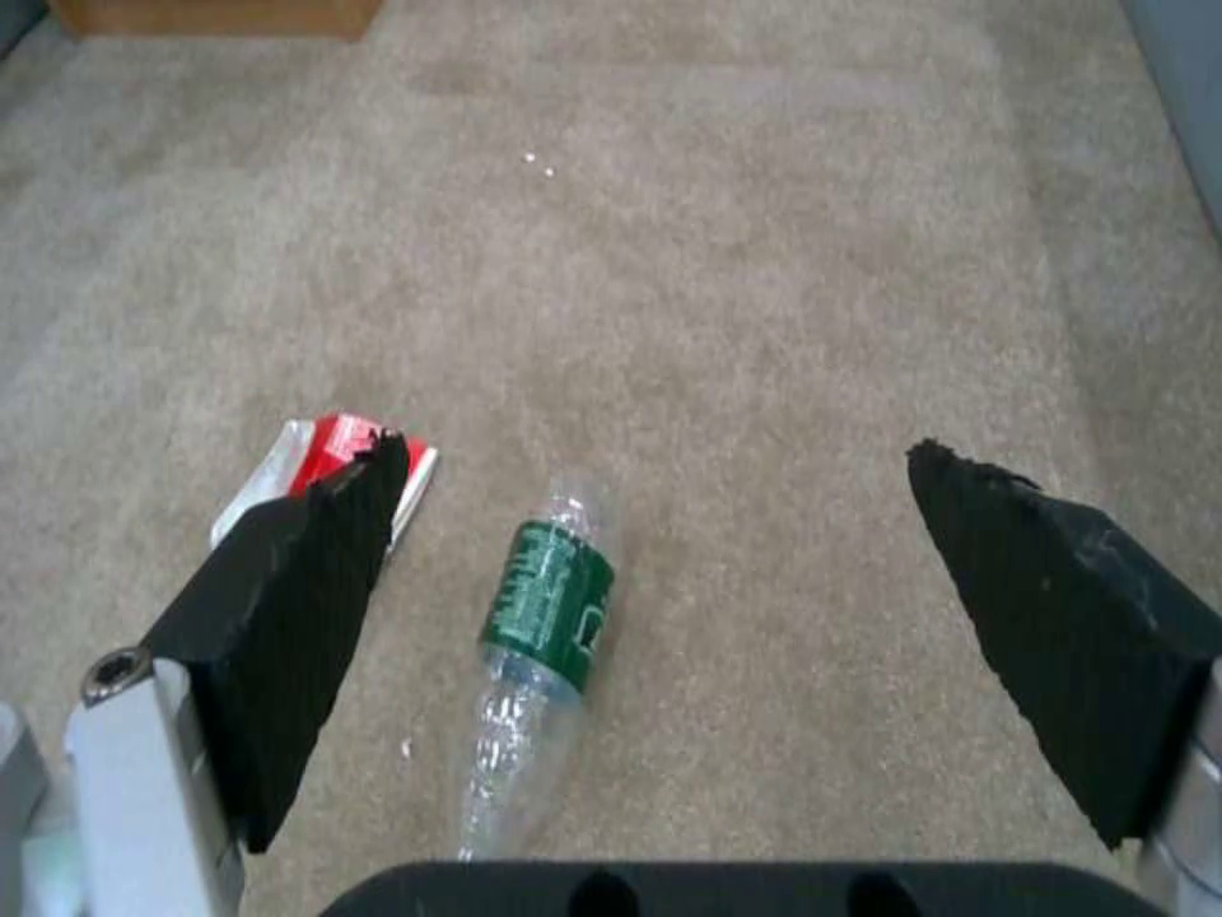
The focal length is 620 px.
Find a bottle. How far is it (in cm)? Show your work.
Location: (545, 622)
Endpoints: (479, 656), (586, 683)
Size in the image = √((586 − 479)² + (683 − 656)²) = 110 px
True size ≈ 5.5 cm
Distance = focal length × true size / size in the image = 620 × 5.5 / 110 = 31.0 cm
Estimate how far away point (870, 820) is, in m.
0.31
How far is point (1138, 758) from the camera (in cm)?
7.6
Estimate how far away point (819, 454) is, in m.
0.41
